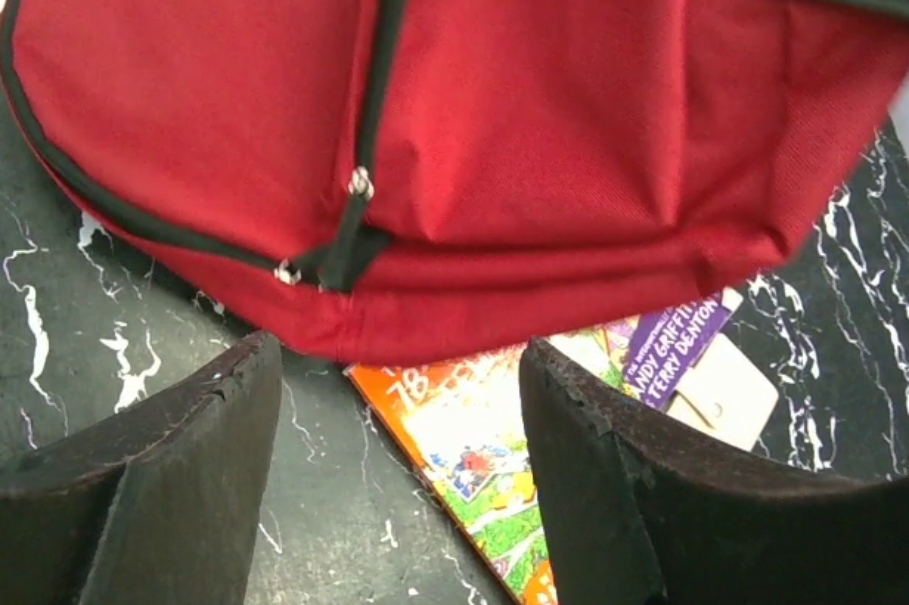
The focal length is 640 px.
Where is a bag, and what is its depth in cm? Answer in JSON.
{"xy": [459, 133], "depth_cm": 26.6}
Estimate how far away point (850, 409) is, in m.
0.512
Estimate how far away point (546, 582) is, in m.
0.366
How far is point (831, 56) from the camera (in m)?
0.213
